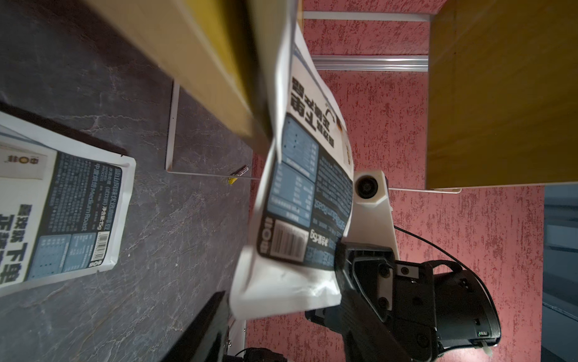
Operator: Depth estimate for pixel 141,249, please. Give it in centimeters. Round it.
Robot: 23cm
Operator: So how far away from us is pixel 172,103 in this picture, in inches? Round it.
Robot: 11in
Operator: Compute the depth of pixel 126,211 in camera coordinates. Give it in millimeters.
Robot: 211mm
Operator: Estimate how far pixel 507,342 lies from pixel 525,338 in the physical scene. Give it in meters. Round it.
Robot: 0.05m
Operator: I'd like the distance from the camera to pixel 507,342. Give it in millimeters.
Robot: 676mm
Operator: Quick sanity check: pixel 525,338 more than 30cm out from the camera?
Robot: yep
